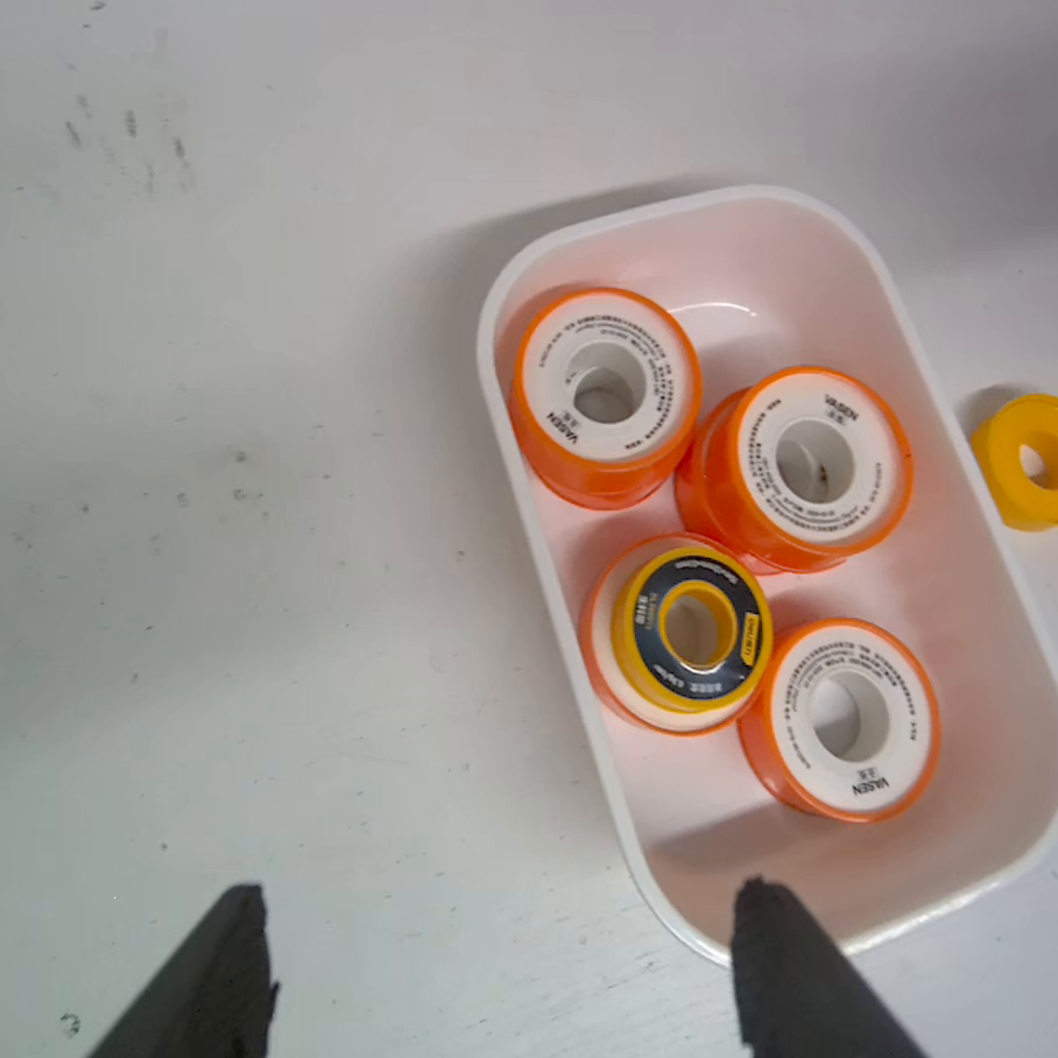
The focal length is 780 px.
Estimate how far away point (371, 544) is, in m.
0.317
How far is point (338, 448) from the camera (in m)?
0.325
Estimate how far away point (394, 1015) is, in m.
0.277
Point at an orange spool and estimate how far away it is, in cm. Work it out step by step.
Location: (606, 381)
Endpoints: (514, 353), (690, 441)
Apparent size = sqrt((690 - 514)^2 + (441 - 353)^2) = 197 px
Real size: about 7.1 cm
Depth = focal length * real size / apparent size = 780 * 7.1 / 197 = 28.1 cm
